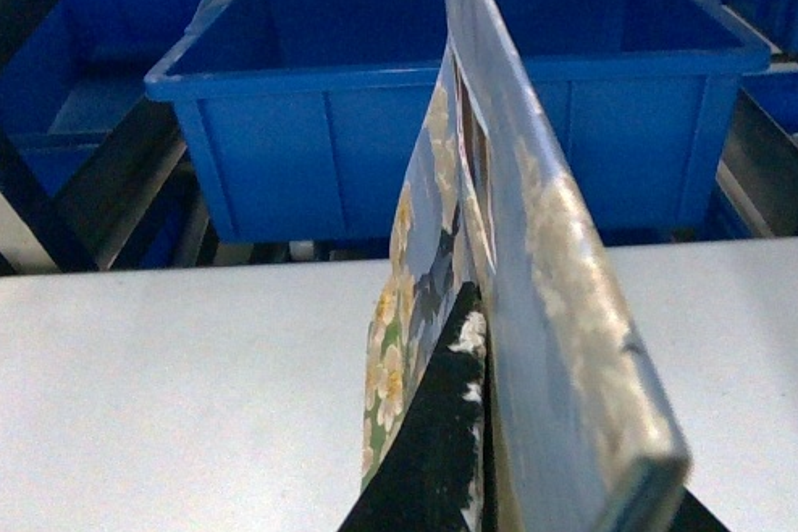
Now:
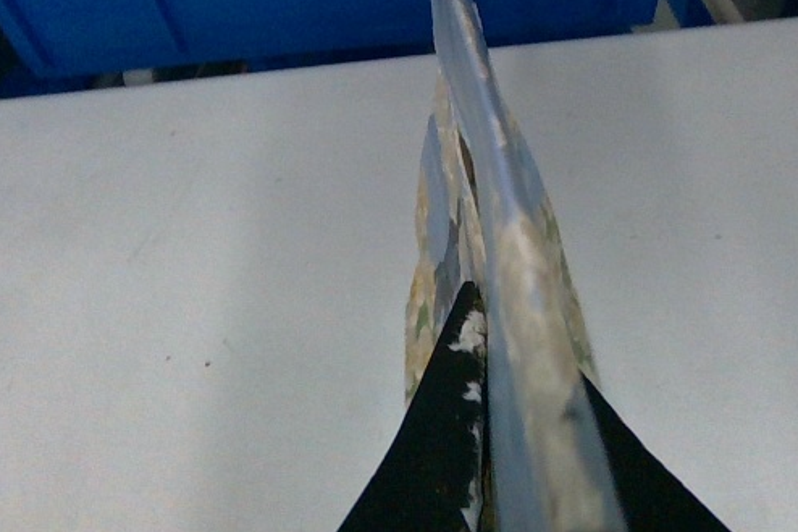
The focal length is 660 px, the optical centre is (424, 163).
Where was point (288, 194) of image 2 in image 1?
hidden
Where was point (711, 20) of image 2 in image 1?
[738, 218]
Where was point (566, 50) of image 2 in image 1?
[655, 252]
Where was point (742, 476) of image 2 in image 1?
out of view
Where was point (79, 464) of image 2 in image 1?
out of view
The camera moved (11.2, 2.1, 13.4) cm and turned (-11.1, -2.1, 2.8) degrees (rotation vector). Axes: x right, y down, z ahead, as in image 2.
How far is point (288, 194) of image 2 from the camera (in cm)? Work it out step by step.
Match in image 1: hidden, so can't triangulate
Depth ≈ 30.8 cm
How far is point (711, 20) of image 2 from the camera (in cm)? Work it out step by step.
Match in image 1: (738, 218)
Lens distortion: small
Corrected for the turn = (738, 218) rotated by (11.1, 2.1, -2.8) degrees = (769, 73)
Disparity in x = 769 - 711 = 58 px
Pixels from centre = 769 - 424 = 345 px
Depth = (focal length × move right - pixels from centre × move ahead) / disparity = (660 × 11.2 - 345 × 13.4) / 58 = (7392 - 4623) / 58 = 2769 / 58 = 47.7 cm
